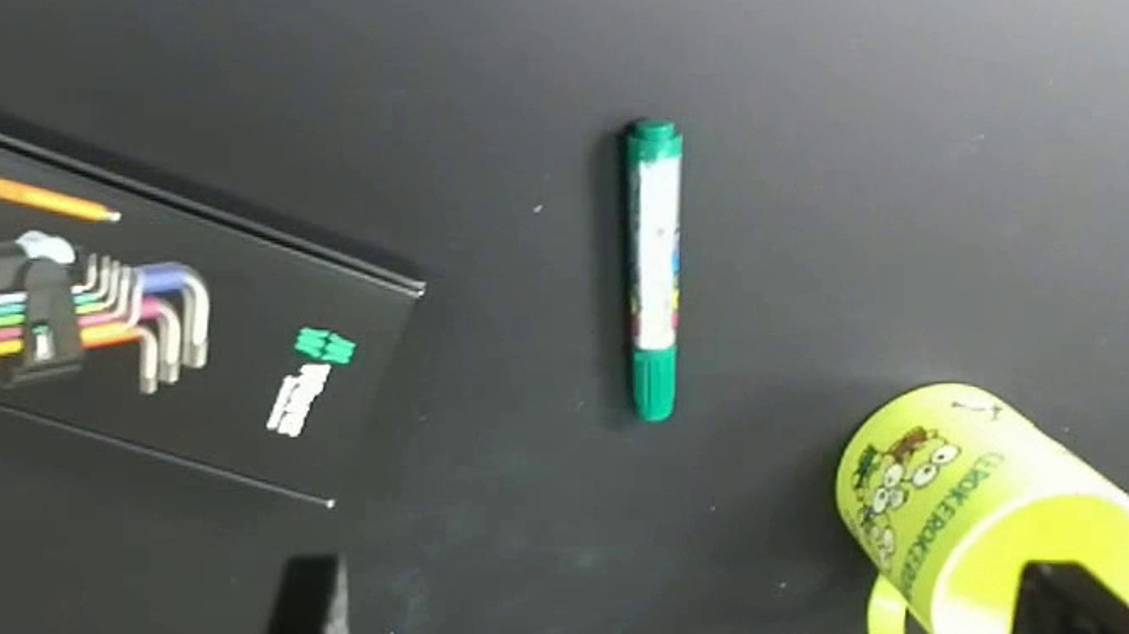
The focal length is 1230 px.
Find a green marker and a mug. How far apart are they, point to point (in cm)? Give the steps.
Green marker: pixel (651, 138), depth ≈ 44.8 cm
Mug: pixel (973, 500), depth ≈ 45.9 cm
Offset across the image ≈ 17.9 cm
Depth offset = 45.9 − 44.8 = 1.1 cm
Total distance = √(offset across the image² + depth offset²) = √(17.9² + 1.1²) = 17.9 cm
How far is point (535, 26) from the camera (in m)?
0.441
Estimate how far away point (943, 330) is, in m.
0.517
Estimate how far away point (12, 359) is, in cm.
43.8
